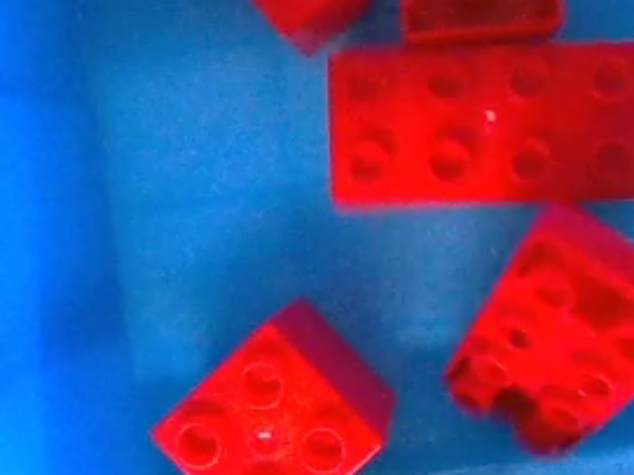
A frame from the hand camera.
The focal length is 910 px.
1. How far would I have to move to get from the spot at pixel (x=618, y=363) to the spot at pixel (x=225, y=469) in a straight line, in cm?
8
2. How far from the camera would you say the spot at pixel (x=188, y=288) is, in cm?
21
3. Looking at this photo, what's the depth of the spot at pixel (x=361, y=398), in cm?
18
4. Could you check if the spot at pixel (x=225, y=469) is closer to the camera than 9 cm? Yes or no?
No.
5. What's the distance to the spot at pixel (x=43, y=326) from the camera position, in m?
0.19
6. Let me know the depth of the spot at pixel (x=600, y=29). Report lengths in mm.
195
